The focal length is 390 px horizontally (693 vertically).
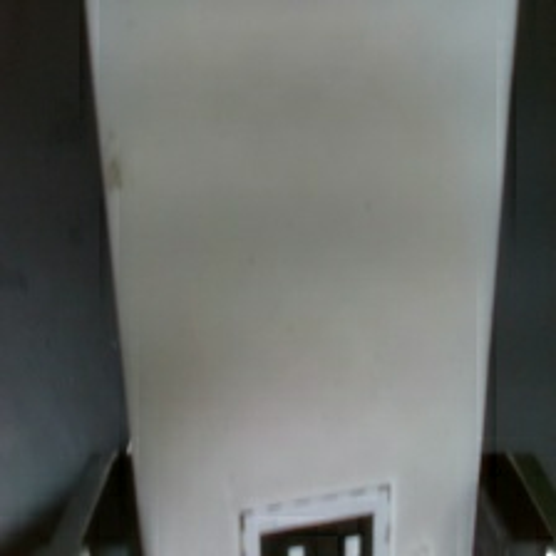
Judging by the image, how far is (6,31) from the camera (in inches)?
6.13
